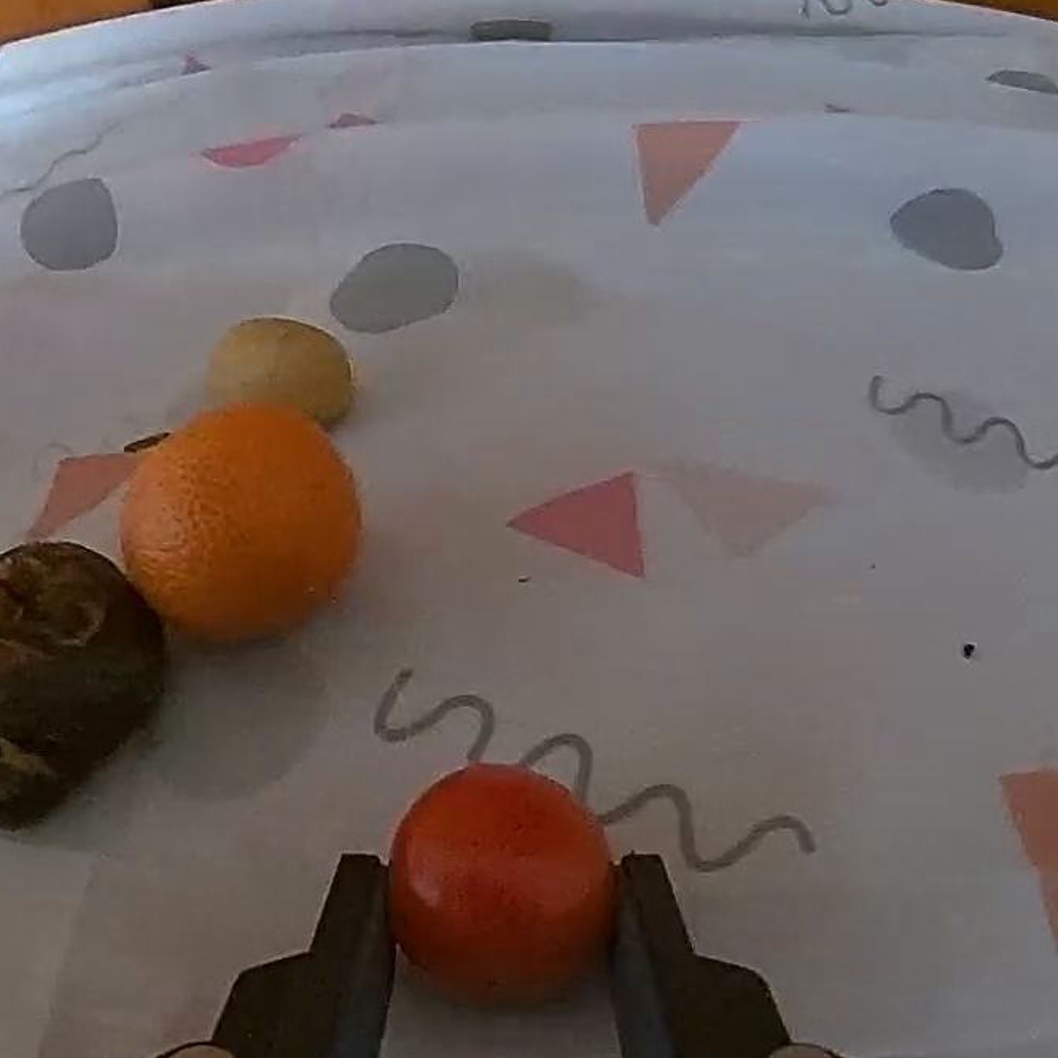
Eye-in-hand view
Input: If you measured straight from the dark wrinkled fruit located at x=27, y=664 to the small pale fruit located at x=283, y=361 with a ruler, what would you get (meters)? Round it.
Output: 0.08
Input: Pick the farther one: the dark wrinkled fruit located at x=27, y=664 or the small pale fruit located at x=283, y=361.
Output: small pale fruit
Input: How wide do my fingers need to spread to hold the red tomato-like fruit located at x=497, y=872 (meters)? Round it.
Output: 0.03
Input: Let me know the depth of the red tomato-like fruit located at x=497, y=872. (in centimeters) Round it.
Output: 11
